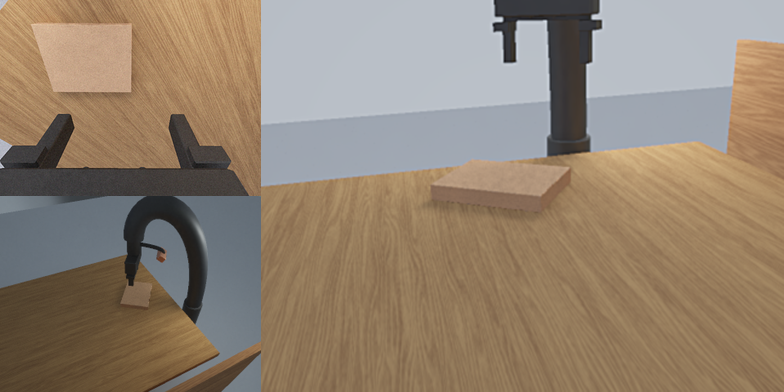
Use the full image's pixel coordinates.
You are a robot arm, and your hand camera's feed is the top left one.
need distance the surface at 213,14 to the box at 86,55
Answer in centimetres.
25.5 centimetres
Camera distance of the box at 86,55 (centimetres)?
28.7 centimetres
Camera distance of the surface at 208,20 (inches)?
10.8 inches
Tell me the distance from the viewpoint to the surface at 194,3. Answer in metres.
0.260 metres
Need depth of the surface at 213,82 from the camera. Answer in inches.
13.7 inches
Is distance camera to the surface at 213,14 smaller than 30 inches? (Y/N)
Y
